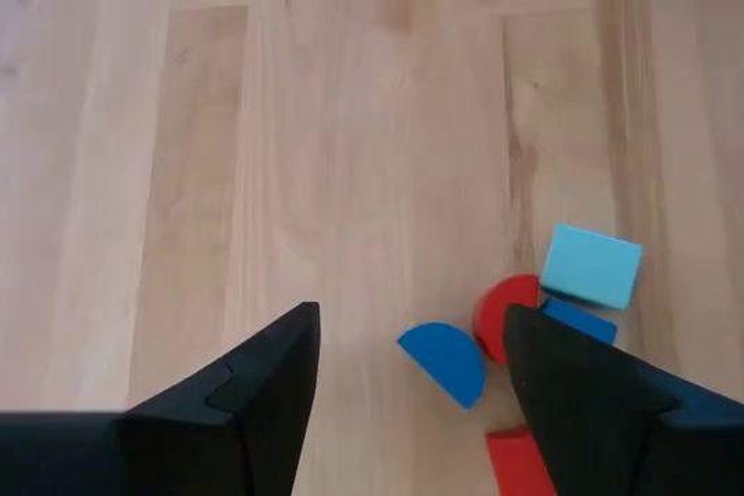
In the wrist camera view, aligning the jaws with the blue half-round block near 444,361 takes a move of 2 cm to the right and 4 cm down.
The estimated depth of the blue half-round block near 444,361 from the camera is 18 cm.
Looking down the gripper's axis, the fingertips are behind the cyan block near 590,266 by 8 cm.
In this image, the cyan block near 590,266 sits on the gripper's right.
